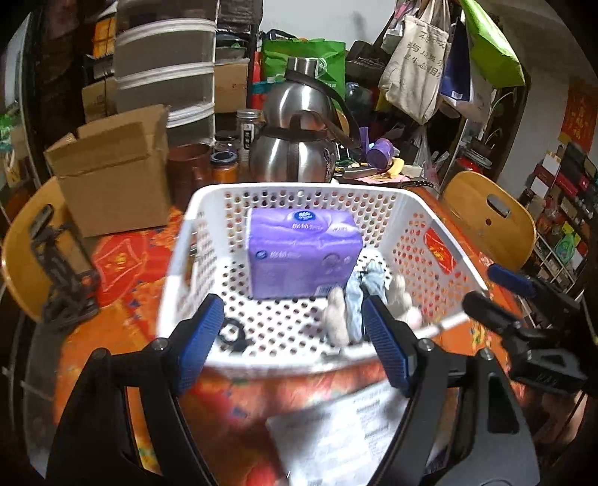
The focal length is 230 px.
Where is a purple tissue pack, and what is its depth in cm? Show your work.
Location: (303, 254)
Edge pixels: (247, 253), (359, 253)
Apparent size = 359 − 247 = 112 px
Physical size ≈ 11.6 cm
Distance from the camera = focal length × physical size ÷ apparent size = 230 × 11.6 ÷ 112 = 23.8 cm
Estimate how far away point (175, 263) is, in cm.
16.9
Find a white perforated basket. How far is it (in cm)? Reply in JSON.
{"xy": [284, 194], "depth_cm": 28.7}
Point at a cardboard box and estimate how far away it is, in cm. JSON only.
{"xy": [112, 179], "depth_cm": 27.3}
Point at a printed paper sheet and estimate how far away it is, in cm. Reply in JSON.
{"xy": [348, 430], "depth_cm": 13.9}
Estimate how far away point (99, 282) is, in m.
0.265
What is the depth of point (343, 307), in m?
0.234
